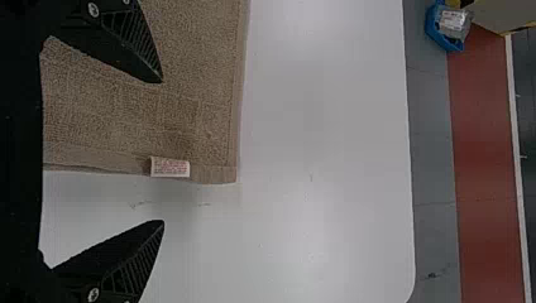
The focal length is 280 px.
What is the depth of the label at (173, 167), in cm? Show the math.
True span ≈ 2.7 cm
Endpoints: (151, 167), (190, 167)
Span in pixels = 190 - 151 = 39 px
Depth = focal length × true span / span in pixels = 280 × 2.7 / 39 = 19.4 cm
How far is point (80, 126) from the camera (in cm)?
18.3
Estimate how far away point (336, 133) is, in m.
0.31
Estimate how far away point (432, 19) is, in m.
1.73
